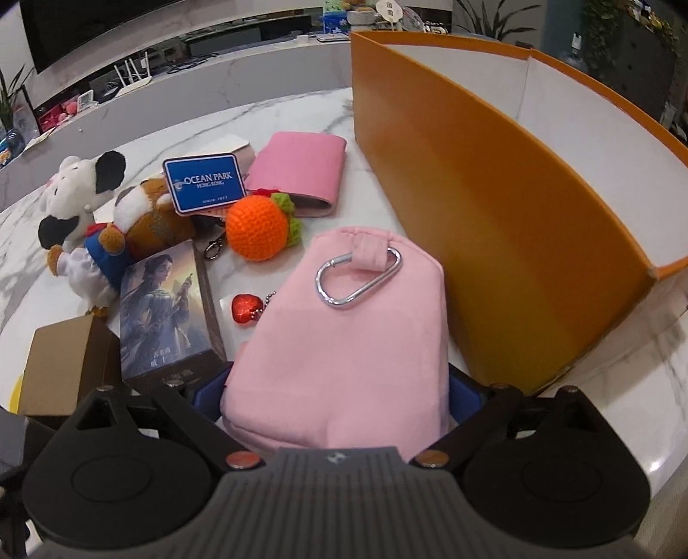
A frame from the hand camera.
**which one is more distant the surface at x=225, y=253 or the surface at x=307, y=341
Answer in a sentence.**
The farther one is the surface at x=225, y=253.

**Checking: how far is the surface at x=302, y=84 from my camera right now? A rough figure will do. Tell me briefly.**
Somewhere near 131 cm.

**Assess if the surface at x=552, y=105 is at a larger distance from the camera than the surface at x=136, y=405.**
yep

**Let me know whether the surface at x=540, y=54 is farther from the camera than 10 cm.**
yep

